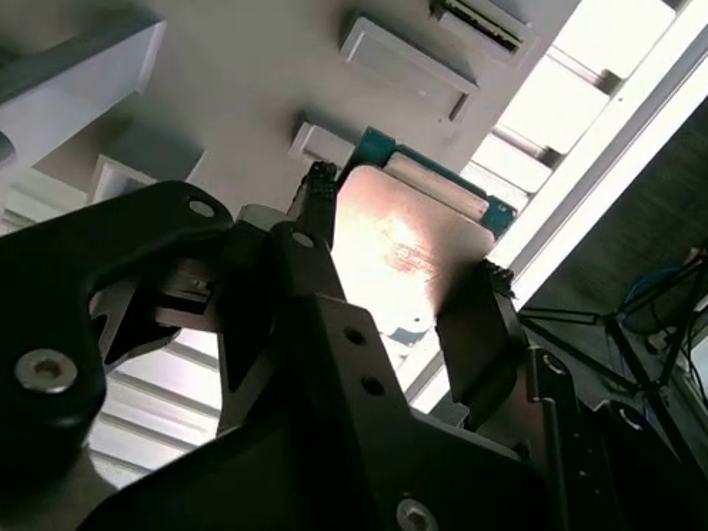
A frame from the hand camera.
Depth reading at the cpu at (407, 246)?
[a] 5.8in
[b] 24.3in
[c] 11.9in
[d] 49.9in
a
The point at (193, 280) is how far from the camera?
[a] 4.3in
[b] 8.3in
a
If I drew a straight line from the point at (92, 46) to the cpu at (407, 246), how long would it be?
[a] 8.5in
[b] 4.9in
b
